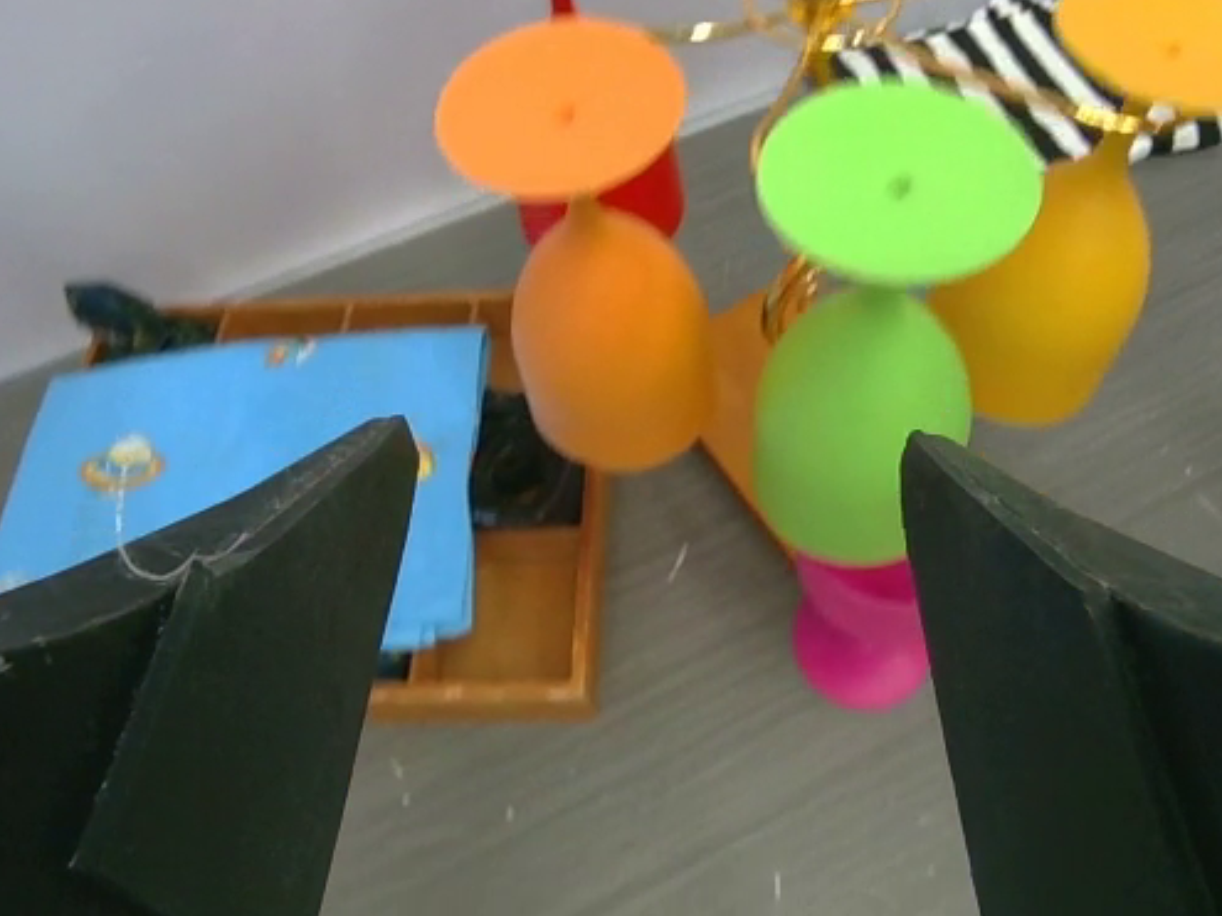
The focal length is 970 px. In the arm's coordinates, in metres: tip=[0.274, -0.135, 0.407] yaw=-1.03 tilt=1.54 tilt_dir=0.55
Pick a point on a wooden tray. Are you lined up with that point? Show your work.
Wooden tray: at (524, 665)
Going straight down, the gripper lands at: (729, 876)
Gap right in the picture ≈ -0.110 m
Gap up in the picture ≈ 0.103 m
Picture right, in the arm's axes = (cos(yaw), sin(yaw)) = (cos(-1.03), sin(-1.03)) = (0.515, -0.857)
Picture up, in the arm's axes = (-sin(yaw), cos(yaw)) = (0.857, 0.515)
Move = gap right · picture right + gap up · picture up = -0.110 · (0.515, -0.857) + 0.103 · (0.857, 0.515) = (0.032, 0.147) m
New position = tip + move = (0.274, -0.135) + (0.032, 0.147) = (0.306, 0.012) m
Distance to move = √(0.032² + 0.147²) = 0.150 m
Lined up (within 0.02 m)? 0.150 ≥ 0.02, so no
